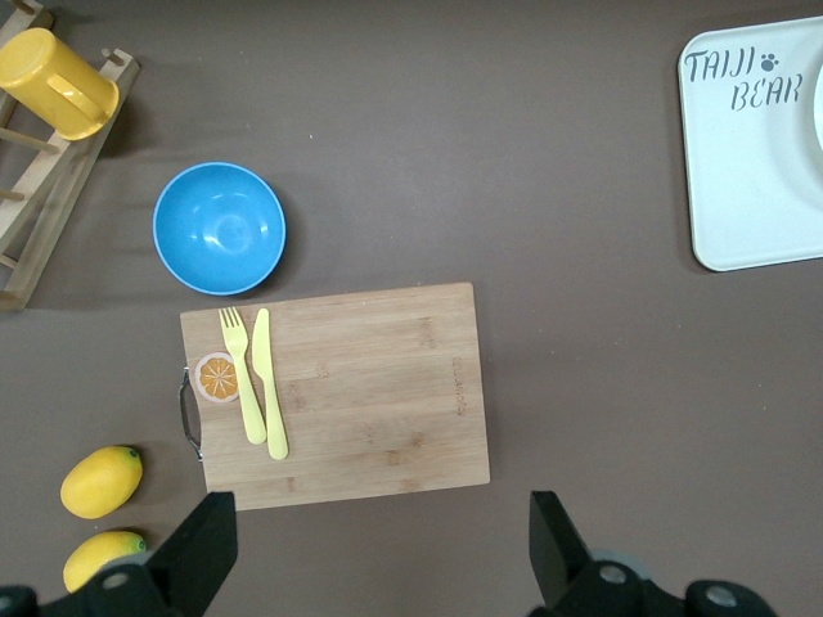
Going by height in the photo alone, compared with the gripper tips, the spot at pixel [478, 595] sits lower.
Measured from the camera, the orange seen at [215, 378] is 0.555 m away.
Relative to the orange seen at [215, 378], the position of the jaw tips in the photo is lower.
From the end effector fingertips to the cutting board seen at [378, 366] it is 0.399 m.
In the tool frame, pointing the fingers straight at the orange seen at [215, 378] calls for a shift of 0.214 m left and 0.044 m down.
